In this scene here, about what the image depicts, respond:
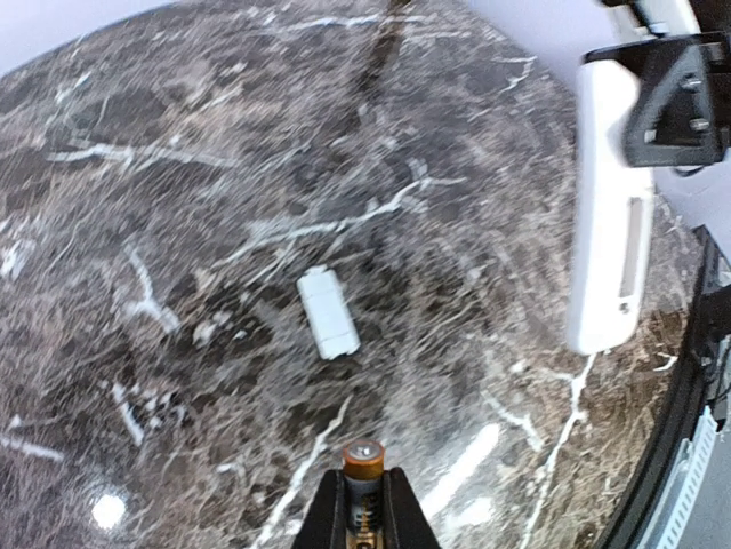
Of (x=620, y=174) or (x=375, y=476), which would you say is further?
(x=620, y=174)

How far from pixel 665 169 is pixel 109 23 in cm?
82.5

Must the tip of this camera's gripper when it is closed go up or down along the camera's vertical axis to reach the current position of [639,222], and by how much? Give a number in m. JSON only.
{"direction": "up", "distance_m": 0.079}

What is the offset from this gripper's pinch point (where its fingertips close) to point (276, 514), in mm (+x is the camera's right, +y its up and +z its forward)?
(-48, -84, 103)

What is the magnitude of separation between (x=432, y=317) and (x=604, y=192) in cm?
15.9

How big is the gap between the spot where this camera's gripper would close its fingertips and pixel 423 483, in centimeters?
15.8

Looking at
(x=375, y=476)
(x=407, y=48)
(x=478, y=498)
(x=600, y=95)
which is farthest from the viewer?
(x=407, y=48)

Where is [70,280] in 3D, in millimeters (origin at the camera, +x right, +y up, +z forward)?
(-191, -3, 214)

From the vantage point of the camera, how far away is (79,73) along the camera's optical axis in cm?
28.2

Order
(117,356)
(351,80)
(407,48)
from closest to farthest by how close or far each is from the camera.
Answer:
1. (117,356)
2. (351,80)
3. (407,48)

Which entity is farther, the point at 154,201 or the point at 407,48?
the point at 407,48

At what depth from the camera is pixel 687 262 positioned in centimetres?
41.9

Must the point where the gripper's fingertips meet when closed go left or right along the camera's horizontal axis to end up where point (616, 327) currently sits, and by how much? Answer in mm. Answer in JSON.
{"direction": "right", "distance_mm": 117}

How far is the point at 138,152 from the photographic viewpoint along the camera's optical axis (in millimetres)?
266

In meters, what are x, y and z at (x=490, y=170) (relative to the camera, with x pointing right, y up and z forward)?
(0.131, 0.102, 0.357)

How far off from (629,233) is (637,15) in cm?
12.5

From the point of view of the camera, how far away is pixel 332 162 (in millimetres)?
308

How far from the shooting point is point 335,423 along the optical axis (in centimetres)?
22.7

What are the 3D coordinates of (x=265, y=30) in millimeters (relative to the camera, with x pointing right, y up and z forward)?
(-99, 270, 366)

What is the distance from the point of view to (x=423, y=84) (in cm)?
39.0

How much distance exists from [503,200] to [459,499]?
257 millimetres

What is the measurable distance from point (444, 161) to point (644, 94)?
0.738 ft

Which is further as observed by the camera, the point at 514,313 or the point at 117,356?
the point at 514,313

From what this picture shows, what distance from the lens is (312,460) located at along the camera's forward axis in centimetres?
21.4

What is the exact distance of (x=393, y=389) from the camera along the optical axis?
0.246 m

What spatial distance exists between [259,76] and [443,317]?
0.894ft

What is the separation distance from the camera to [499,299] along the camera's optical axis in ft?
0.975
